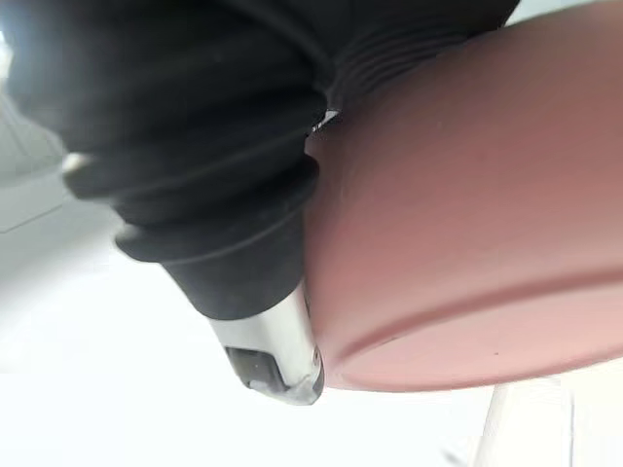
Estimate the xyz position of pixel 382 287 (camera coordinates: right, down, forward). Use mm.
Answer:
(21, 11, 79)

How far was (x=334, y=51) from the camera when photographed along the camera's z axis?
0.06 m

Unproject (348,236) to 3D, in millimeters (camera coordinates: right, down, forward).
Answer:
(12, -2, 79)

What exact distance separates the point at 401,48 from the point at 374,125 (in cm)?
1.7

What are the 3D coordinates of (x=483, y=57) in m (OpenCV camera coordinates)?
(0.039, -0.041, 0.063)

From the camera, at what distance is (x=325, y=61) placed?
0.06 m

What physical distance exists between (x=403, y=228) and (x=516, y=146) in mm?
29

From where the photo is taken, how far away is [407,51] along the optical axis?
65 mm

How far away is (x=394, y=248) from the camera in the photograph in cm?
7.5

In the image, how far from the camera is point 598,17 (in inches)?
2.18

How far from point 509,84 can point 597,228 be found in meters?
0.04

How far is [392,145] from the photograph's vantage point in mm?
70

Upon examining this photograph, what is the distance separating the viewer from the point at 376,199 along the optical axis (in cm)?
7.4

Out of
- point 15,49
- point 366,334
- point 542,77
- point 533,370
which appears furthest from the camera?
point 533,370

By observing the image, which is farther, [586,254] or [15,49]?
[586,254]

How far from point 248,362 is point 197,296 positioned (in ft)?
0.08

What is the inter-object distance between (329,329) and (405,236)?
38 mm

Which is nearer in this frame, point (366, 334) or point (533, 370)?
point (366, 334)

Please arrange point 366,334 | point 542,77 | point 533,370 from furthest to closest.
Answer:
point 533,370 > point 366,334 > point 542,77

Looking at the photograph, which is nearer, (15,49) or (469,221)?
(15,49)

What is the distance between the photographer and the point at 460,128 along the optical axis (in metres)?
0.07

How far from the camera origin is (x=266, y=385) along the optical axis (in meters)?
0.08

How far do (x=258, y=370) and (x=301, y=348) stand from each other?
0.01 meters
